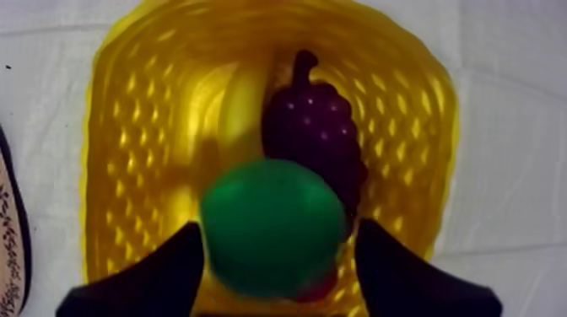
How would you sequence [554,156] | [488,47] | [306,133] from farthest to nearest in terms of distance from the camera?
[554,156], [488,47], [306,133]

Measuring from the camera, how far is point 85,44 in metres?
0.212

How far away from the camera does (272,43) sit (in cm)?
18.8

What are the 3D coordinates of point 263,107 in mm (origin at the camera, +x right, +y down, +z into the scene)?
(-18, -32, 198)

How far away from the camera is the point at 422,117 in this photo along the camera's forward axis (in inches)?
6.91

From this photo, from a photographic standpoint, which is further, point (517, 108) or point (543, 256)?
point (543, 256)

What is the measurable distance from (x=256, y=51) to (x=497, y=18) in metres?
0.235

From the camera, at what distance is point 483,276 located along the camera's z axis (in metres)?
0.284

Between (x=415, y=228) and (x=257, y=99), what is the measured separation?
4.80 inches

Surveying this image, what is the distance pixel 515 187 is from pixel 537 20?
18.0 centimetres

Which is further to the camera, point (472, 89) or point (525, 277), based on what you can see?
point (525, 277)

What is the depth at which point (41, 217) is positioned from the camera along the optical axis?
0.225 m

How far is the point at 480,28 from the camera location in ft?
0.811

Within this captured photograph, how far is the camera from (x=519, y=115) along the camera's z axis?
0.865ft

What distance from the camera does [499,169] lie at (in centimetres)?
26.8

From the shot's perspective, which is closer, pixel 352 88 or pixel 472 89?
pixel 352 88

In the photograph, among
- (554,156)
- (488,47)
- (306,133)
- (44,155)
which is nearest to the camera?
(306,133)

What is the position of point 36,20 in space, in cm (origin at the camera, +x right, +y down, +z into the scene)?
(-22.2, -12.1, 20.2)

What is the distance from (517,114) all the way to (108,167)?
1.097 feet

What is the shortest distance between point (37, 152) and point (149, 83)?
0.521 feet

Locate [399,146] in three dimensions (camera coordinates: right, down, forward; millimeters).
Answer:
(64, -8, 189)

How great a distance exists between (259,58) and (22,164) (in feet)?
0.749

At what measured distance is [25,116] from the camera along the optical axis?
0.696ft
